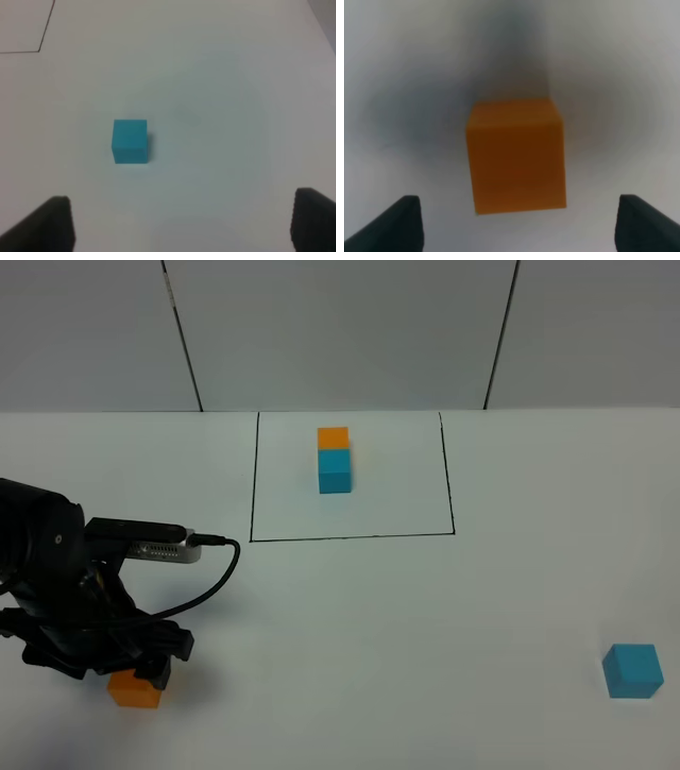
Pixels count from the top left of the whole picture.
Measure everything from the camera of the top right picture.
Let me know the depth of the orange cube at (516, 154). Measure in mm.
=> about 138 mm
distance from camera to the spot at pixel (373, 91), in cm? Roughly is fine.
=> about 18 cm
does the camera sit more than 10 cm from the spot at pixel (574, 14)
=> yes
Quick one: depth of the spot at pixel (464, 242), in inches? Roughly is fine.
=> about 8 in
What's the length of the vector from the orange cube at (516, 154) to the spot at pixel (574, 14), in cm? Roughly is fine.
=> about 8 cm
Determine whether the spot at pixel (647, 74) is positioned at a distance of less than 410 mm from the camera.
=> yes
